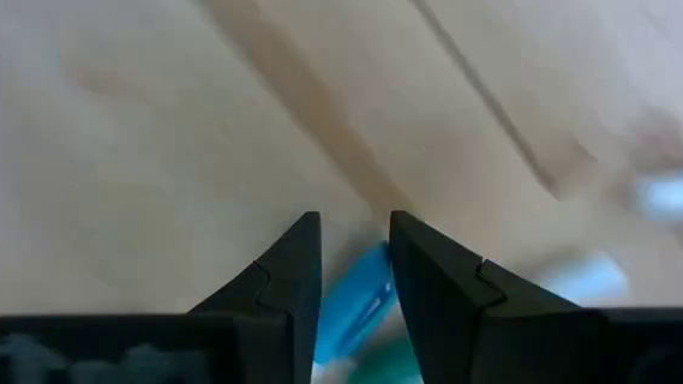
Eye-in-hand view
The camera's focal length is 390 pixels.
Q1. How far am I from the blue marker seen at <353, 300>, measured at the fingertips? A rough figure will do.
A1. Approximately 0.02 m

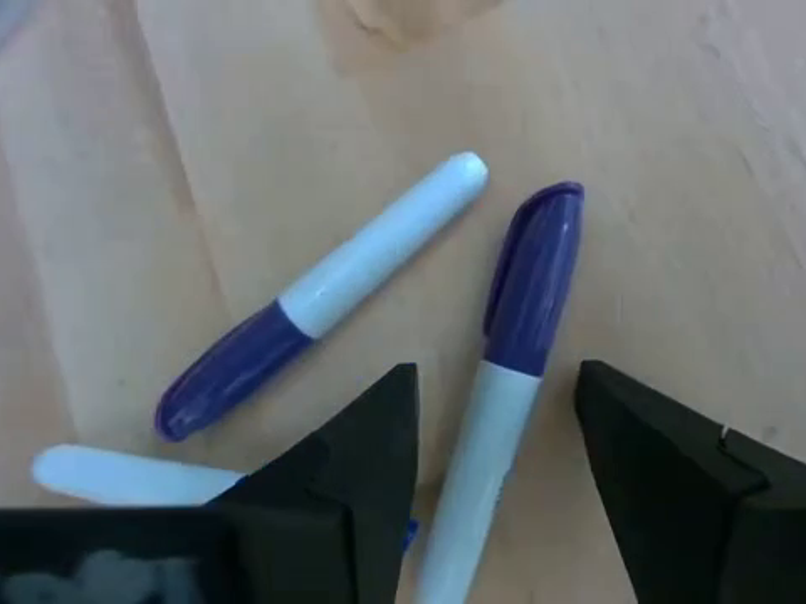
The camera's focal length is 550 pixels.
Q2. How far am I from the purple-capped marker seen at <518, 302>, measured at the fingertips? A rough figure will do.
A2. Approximately 0.02 m

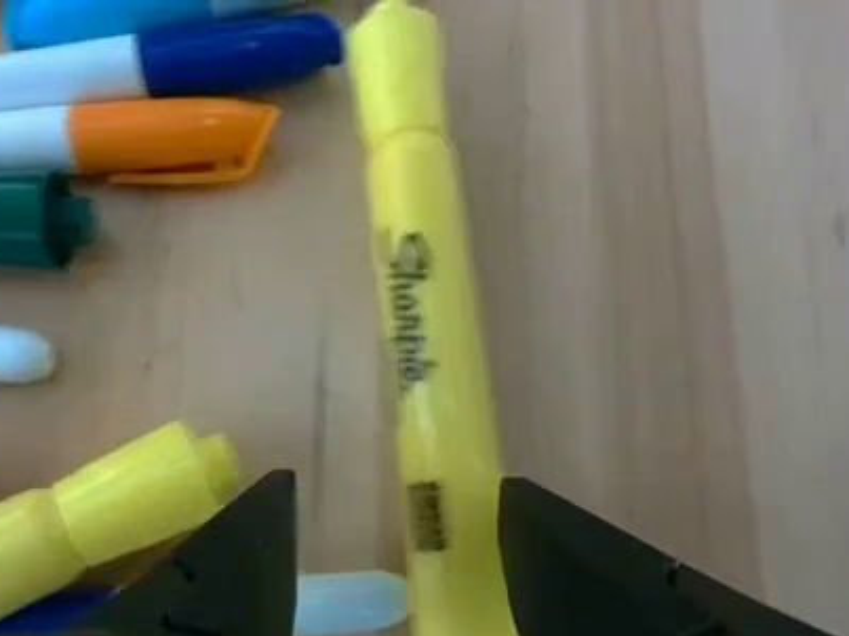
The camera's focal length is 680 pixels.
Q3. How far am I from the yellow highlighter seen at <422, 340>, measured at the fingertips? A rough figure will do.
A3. Approximately 0.03 m

